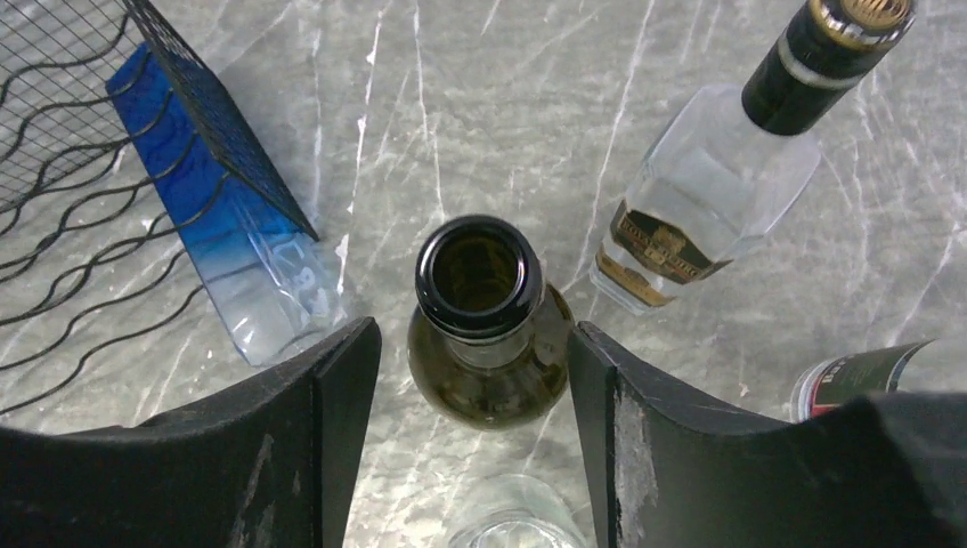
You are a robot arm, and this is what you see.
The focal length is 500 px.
Q: Which would survive longer if the image were gradually cropped from the left: the black cap at <789, 86> or the dark green wine bottle at <479, 274>?
A: The black cap.
Q: If the picture were reflected across its vertical centre line, is the black cap at <789, 86> then to the right or left of the dark green wine bottle at <479, 274>?
A: Left.
